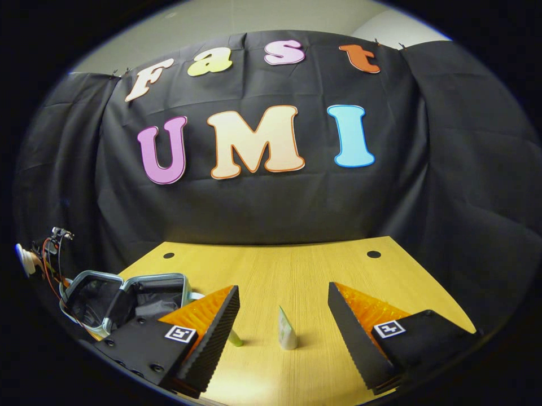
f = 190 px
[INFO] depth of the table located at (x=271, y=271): 0.573 metres
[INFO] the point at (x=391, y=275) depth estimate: 0.439 metres
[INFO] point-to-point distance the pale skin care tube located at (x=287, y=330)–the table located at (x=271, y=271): 0.358 metres
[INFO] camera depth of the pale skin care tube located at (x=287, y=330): 0.218 metres
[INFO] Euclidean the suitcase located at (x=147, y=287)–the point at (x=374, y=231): 0.940 metres
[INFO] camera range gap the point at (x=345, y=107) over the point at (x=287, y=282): 0.111 metres
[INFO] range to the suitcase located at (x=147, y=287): 0.416 metres
